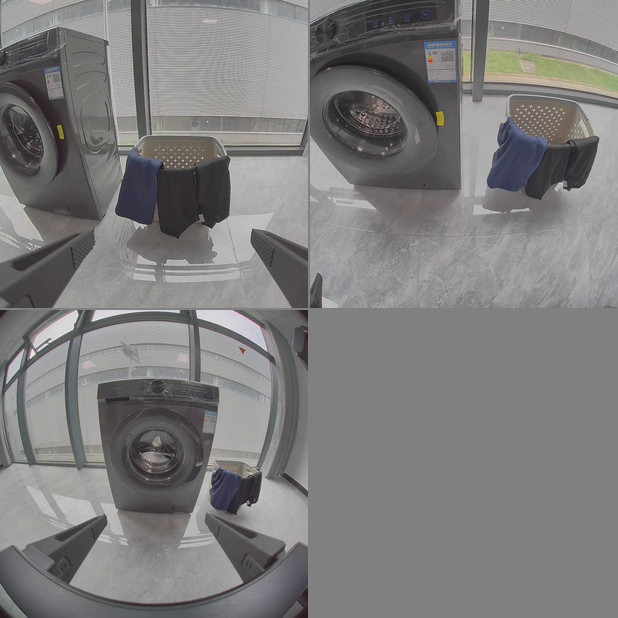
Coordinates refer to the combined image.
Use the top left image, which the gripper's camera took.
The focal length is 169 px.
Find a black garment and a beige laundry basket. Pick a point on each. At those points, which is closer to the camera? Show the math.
Black garment: pixel (194, 192), depth ≈ 62.1 cm
Beige laundry basket: pixel (180, 151), depth ≈ 85.8 cm
Depths: 62.1 < 85.8
Closer to the camera: black garment
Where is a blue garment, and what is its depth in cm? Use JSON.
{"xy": [139, 186], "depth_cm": 62.0}
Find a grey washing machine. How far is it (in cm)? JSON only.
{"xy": [44, 124], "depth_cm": 49.5}
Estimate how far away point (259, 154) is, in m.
1.34
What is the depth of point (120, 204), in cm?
66.1
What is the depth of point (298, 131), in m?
1.33
